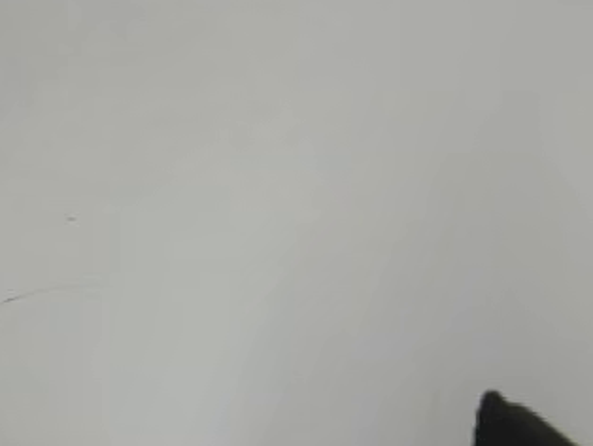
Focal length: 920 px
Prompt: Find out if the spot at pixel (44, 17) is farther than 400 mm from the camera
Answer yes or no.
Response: Yes

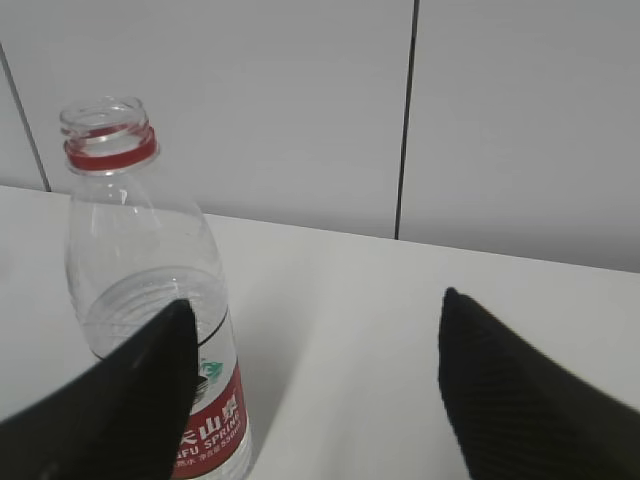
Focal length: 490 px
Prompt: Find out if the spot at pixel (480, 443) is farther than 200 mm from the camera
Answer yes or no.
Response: No

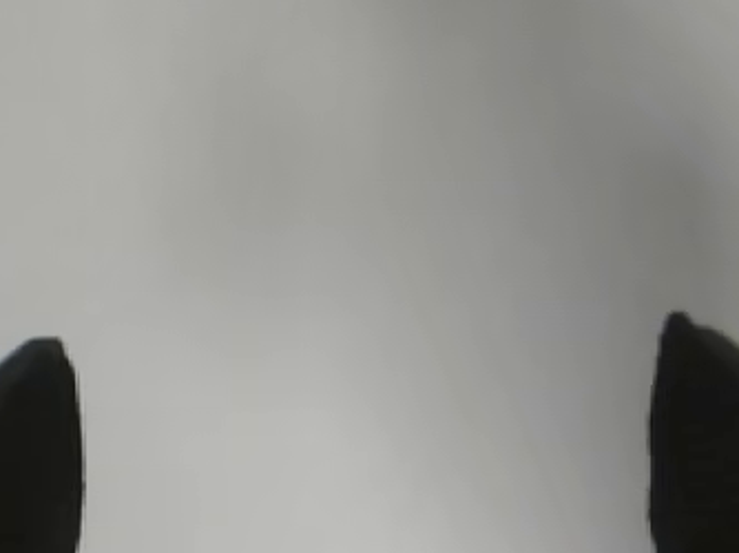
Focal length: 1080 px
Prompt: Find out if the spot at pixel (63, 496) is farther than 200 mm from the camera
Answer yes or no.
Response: No

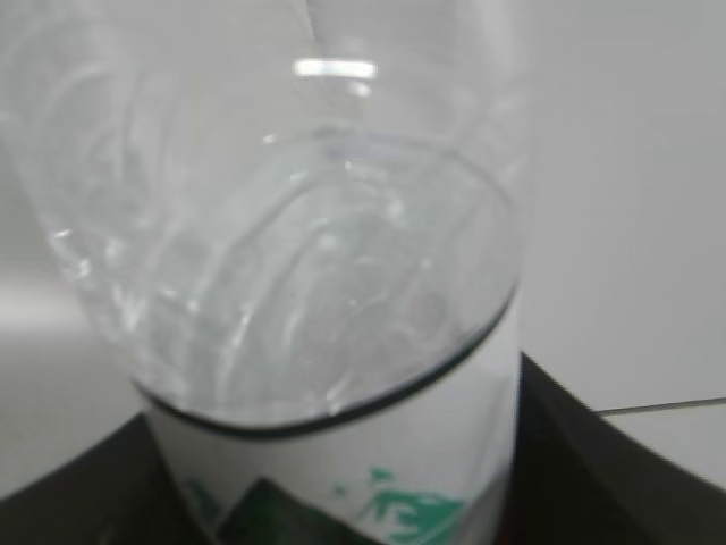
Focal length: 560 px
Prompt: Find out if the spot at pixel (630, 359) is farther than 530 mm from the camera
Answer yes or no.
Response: No

